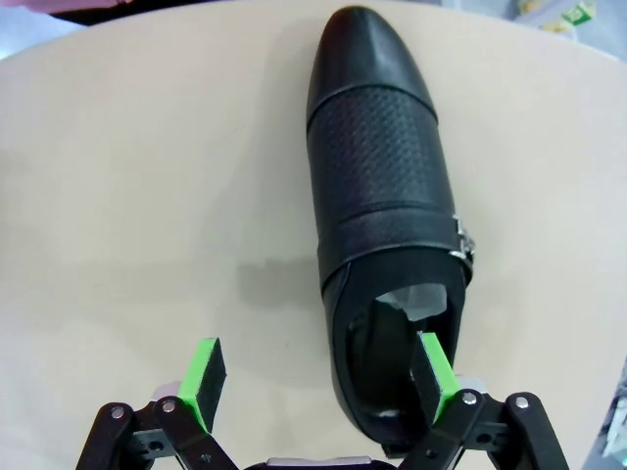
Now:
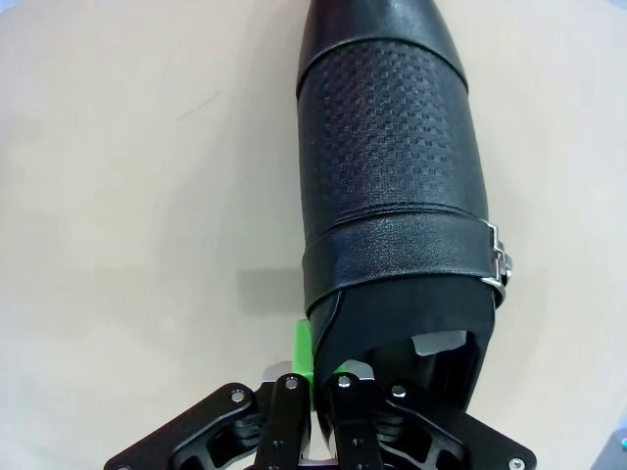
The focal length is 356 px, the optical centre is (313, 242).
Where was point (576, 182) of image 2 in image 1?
[538, 194]
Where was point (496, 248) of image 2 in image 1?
[460, 232]
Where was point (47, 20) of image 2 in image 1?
[92, 55]
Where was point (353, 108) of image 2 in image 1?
[351, 137]
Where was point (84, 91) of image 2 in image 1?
[128, 120]
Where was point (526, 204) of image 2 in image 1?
[494, 214]
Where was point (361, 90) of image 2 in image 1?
[357, 124]
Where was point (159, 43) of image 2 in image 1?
[194, 84]
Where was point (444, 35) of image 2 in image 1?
[418, 81]
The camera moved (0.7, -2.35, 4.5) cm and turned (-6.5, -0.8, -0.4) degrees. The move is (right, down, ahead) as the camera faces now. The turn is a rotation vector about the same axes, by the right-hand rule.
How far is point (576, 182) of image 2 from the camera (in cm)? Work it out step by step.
In image 1: (538, 194)
Lens distortion: too large to triangulate
Estimated depth ≈ 18.9 cm
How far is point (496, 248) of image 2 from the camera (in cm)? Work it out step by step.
In image 1: (460, 232)
Lens distortion: too large to triangulate
Estimated depth ≈ 11.7 cm
